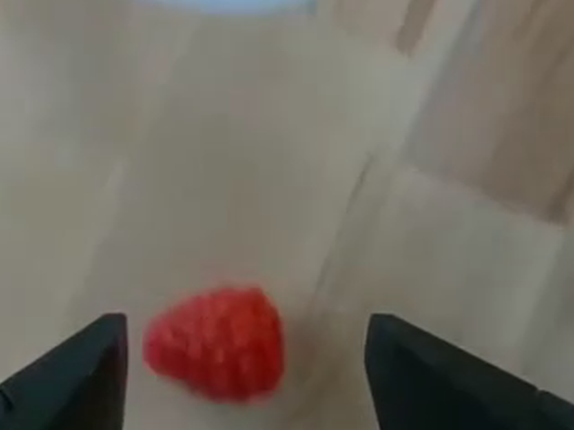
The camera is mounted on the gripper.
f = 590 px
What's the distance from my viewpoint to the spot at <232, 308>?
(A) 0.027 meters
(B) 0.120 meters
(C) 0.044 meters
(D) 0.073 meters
B
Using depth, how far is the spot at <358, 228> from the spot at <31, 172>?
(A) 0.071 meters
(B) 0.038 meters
A
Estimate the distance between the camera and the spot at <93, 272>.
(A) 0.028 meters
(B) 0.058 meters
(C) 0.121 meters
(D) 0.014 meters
C
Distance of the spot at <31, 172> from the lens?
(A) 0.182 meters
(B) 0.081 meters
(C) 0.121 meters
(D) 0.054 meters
C
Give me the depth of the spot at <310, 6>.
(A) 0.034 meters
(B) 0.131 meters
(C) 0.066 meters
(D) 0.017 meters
B
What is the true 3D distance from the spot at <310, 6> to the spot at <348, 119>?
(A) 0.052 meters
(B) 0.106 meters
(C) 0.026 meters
C
